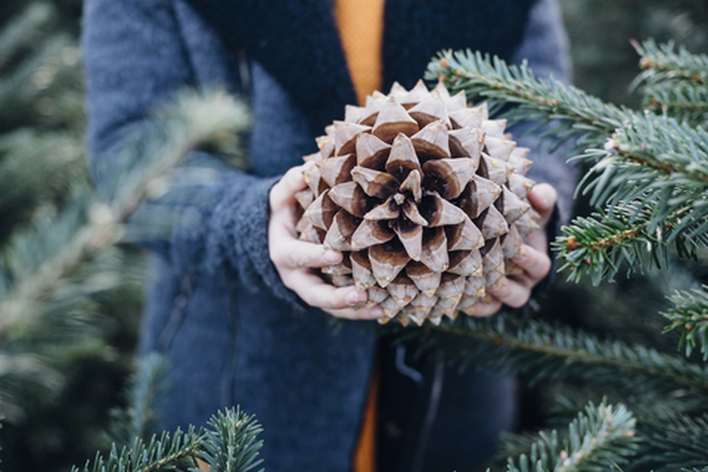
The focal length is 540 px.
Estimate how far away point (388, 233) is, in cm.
40.8
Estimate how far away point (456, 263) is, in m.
0.400
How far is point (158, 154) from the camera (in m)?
0.420
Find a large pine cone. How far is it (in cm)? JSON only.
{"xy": [418, 202], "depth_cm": 40.7}
